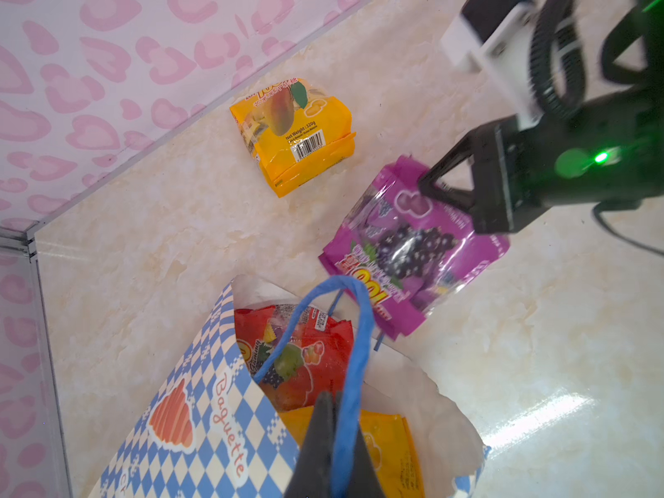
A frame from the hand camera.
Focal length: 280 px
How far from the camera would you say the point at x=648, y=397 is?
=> Close to 28.8 centimeters.
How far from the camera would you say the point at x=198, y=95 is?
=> Close to 50.2 centimeters.
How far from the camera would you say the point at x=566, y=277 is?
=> Close to 32.5 centimeters.
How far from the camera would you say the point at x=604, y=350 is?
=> Close to 30.4 centimeters.
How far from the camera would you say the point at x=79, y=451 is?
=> Close to 42.4 centimeters.
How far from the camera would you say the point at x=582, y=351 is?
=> Close to 30.8 centimeters.
